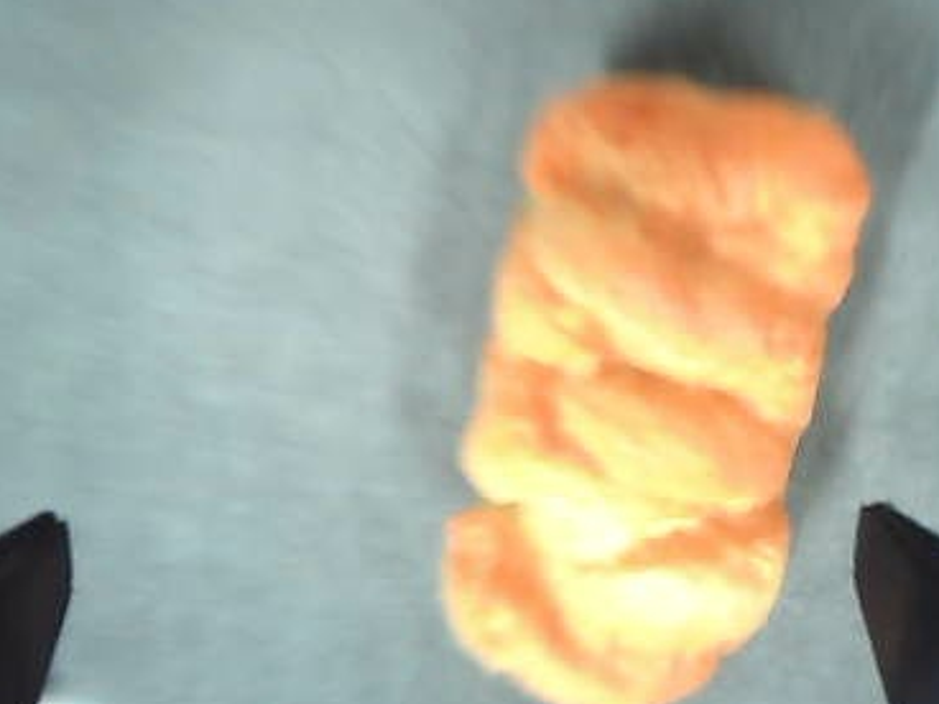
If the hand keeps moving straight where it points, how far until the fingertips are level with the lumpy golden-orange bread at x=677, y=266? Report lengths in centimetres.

6.3 centimetres

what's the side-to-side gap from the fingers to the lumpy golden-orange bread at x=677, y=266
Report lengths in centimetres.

right by 3.3 centimetres

